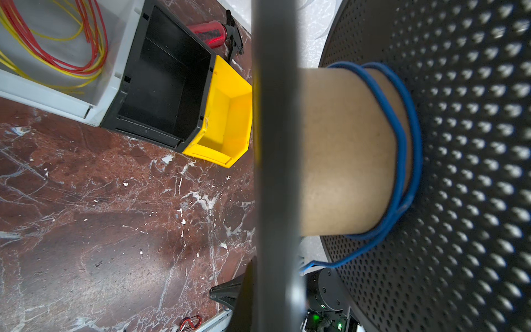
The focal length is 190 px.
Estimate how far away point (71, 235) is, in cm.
25.4
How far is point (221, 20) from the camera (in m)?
0.456
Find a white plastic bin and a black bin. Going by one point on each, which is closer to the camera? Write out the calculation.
White plastic bin: pixel (47, 18), depth: about 22.9 cm
Black bin: pixel (155, 111), depth: about 33.5 cm
Compare the depths: 22.9 < 33.5
Closer to the camera: white plastic bin
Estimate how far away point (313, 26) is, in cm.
55.9
